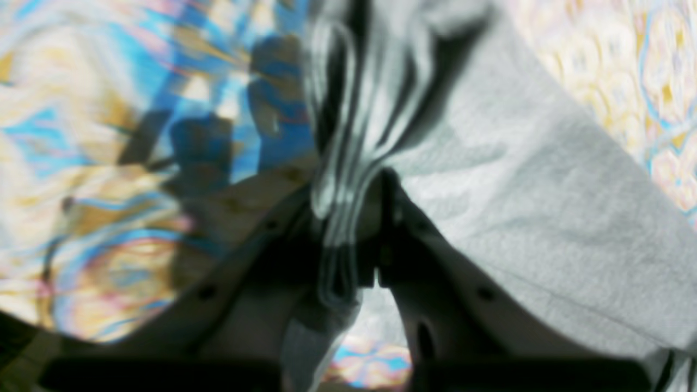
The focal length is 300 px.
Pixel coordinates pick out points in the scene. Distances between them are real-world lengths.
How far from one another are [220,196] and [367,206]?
0.272ft

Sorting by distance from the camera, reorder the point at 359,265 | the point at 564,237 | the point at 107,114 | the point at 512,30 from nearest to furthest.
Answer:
the point at 359,265
the point at 107,114
the point at 512,30
the point at 564,237

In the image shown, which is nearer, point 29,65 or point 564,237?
point 29,65

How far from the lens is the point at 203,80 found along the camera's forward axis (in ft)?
0.429

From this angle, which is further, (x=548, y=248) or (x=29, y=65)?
(x=548, y=248)

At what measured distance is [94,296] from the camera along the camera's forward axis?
14.4 centimetres

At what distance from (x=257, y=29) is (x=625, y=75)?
21.9 centimetres

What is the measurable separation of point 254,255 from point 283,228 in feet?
0.043

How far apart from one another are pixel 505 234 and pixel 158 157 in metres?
0.187

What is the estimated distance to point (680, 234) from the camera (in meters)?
0.207

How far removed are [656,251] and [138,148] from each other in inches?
12.70

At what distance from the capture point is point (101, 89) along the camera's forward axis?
0.124 metres

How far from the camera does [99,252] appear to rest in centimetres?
14.0

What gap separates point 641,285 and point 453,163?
179 millimetres

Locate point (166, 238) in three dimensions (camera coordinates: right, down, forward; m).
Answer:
(-0.092, 0.019, 0.144)

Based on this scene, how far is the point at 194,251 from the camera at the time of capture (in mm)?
148

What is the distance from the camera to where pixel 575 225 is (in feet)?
0.605

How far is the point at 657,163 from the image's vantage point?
20.6 centimetres

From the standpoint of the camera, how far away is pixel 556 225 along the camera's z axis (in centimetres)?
18.1

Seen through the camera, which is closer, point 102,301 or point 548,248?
point 102,301

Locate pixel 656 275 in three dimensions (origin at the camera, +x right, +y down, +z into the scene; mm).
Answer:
(216, 54, 207)

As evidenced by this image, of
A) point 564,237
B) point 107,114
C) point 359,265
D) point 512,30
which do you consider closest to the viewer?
point 359,265

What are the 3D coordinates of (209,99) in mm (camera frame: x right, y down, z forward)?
(-65, -45, 133)
